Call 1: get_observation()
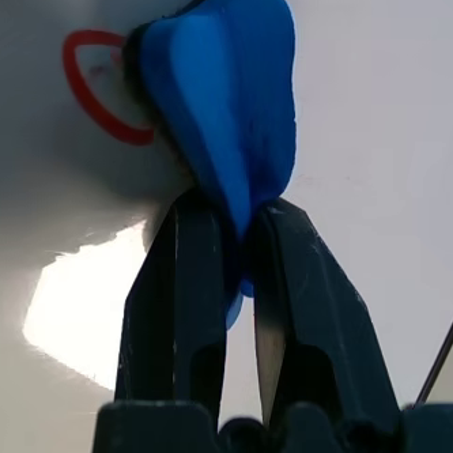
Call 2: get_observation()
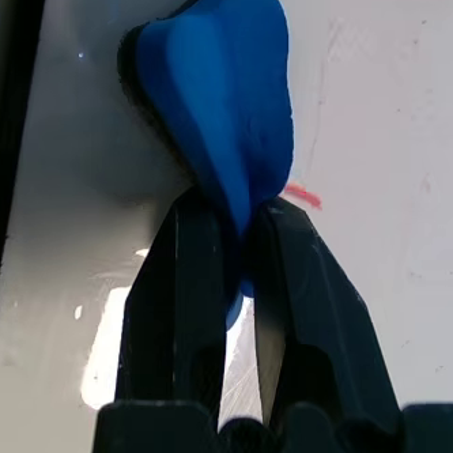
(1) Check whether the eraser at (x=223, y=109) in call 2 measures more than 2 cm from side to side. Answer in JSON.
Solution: {"result": true}
